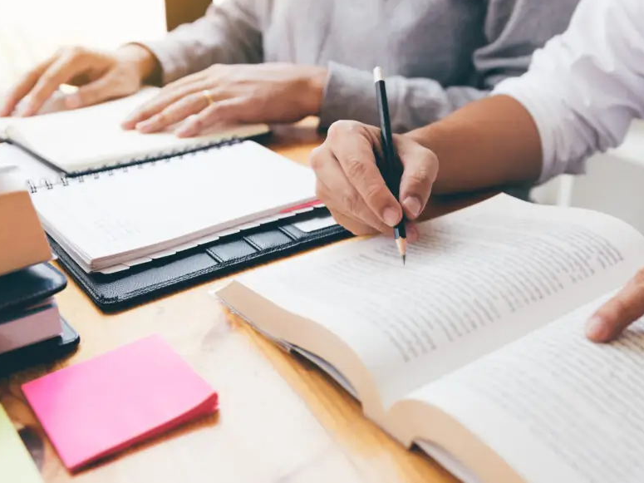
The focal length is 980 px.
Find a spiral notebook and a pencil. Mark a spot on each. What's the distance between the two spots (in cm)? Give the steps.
Spiral notebook: pixel (169, 204), depth ≈ 77.9 cm
Pencil: pixel (389, 160), depth ≈ 73.8 cm
Difference across the image ≈ 17.7 cm
Depth difference = 77.9 - 73.8 = 4.1 cm
Distance = √(difference across the image² + depth difference²) = √(17.7² + 4.1²) = 18.2 cm
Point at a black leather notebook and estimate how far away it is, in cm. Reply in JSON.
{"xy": [197, 264], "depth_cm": 71.6}
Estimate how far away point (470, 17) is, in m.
1.06
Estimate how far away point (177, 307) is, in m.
0.68
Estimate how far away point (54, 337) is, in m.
0.63
